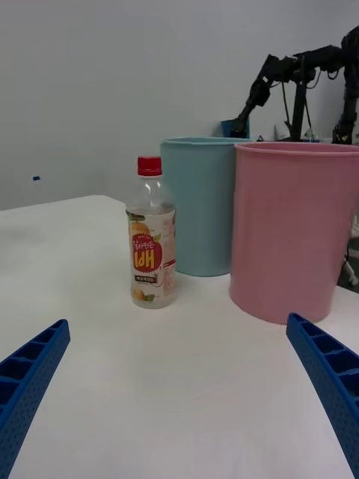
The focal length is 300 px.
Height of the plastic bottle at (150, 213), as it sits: 20.1 cm
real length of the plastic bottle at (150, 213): 20.6 cm
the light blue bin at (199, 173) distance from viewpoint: 44.1 cm
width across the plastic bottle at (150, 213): 6.1 cm
